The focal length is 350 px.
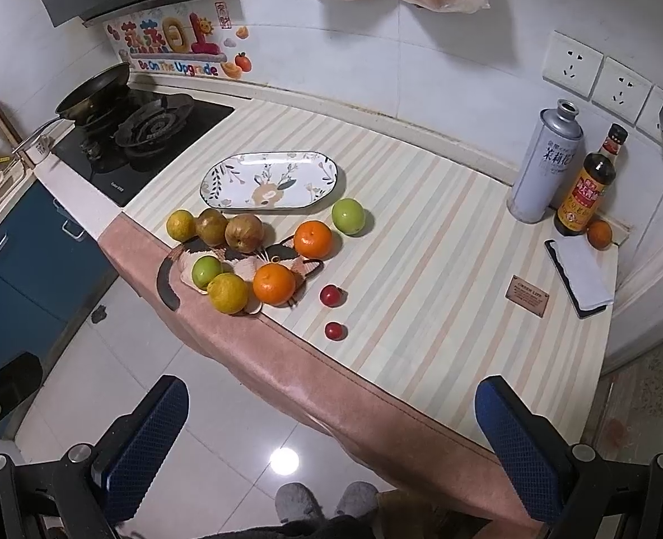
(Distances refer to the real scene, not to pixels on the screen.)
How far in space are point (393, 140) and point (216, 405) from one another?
1.114 m

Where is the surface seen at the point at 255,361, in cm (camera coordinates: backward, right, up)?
(-49.3, -11.3, -13.5)

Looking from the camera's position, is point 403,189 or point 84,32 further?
point 84,32

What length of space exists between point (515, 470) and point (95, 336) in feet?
5.996

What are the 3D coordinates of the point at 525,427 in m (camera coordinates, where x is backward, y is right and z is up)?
(-0.077, 0.053, -0.043)

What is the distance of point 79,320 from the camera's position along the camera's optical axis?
55.46 inches

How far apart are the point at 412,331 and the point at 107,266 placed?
1585 mm

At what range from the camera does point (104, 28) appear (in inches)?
36.54

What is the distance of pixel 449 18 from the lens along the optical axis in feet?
1.456

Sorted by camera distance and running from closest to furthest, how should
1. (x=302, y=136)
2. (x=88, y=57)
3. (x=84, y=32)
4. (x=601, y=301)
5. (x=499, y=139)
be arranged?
(x=601, y=301), (x=499, y=139), (x=302, y=136), (x=84, y=32), (x=88, y=57)

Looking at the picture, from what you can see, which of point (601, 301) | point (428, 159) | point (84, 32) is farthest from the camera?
point (84, 32)

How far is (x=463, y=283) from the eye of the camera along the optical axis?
1.742 feet

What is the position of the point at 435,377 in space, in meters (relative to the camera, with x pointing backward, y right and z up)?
(-0.458, 0.147, -0.152)

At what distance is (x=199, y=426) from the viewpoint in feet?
3.851

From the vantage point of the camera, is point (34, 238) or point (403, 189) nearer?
point (403, 189)

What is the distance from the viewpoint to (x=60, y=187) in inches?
31.57

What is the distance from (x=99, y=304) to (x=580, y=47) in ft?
6.599

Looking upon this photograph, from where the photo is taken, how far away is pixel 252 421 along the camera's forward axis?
3.867 feet

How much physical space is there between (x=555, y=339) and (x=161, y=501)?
1.409m

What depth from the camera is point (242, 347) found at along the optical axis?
50.6 centimetres

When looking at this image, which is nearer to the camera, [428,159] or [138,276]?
[138,276]

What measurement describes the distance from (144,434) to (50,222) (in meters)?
1.510

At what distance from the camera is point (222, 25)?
0.706 meters
